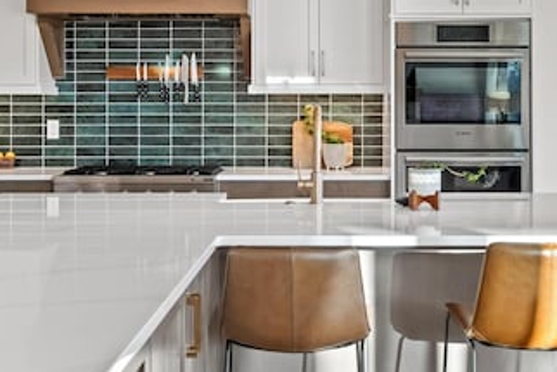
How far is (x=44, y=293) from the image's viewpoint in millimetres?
1645

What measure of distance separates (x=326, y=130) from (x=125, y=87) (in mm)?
1251

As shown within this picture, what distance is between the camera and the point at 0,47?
16.7 ft

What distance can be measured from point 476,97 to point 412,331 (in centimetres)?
225

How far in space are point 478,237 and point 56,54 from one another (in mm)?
3418

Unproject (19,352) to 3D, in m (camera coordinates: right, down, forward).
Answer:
(-0.35, 0.22, 1.25)

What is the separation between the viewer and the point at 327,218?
9.32 ft

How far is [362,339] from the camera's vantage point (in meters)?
2.55

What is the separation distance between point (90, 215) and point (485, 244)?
121 centimetres

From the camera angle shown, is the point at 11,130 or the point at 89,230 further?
the point at 11,130

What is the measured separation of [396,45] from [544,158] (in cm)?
132

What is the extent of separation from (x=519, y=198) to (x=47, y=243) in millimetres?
1836

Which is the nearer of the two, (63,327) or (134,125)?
(63,327)

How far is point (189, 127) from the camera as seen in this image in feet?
17.8

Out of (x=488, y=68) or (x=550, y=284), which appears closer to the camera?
(x=550, y=284)

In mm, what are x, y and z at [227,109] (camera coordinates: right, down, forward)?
(-307, -461, 5425)

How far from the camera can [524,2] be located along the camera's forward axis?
4.69m

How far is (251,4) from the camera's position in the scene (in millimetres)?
4987

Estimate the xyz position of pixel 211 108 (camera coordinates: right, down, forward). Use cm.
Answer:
(-40, -47, 543)

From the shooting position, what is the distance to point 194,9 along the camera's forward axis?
16.0ft

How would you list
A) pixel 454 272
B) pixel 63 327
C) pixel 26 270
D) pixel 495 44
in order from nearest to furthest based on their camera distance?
1. pixel 63 327
2. pixel 26 270
3. pixel 454 272
4. pixel 495 44

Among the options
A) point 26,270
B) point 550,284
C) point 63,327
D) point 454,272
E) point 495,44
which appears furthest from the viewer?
point 495,44

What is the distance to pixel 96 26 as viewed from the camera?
5400 millimetres
